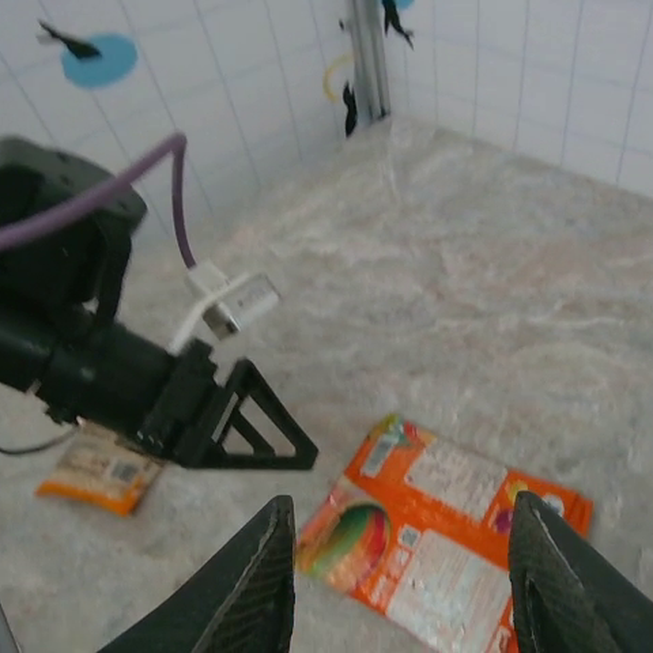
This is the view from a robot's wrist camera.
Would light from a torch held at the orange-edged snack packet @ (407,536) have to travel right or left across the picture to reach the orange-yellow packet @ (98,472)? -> left
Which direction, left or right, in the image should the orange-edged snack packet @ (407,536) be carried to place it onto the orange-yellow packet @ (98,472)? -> left
